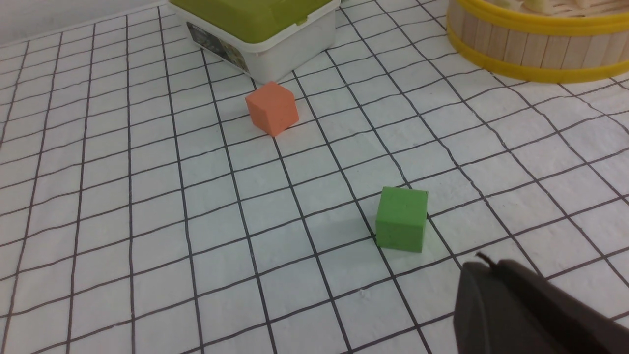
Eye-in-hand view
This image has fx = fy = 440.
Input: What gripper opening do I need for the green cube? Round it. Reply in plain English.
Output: Best guess: 4 cm.
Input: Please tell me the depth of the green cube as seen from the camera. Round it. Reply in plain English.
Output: I'd say 32 cm.
